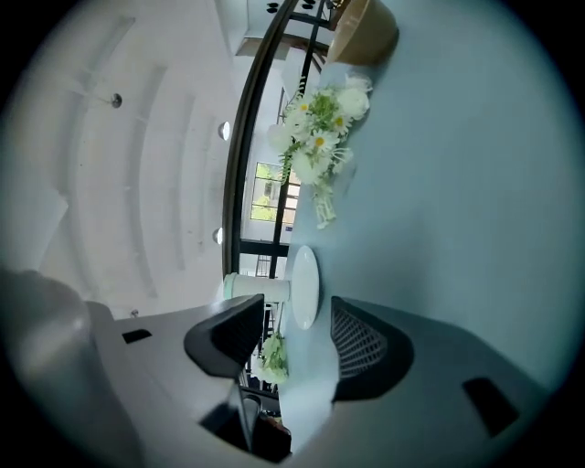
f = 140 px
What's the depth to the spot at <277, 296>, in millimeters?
Around 372 millimeters.
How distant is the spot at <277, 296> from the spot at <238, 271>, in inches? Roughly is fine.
They're about 13 inches apart.
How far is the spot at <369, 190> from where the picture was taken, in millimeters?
Approximately 117 millimeters.
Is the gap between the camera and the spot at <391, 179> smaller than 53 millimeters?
no
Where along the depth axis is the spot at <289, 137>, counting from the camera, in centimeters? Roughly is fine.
Around 17 centimeters.
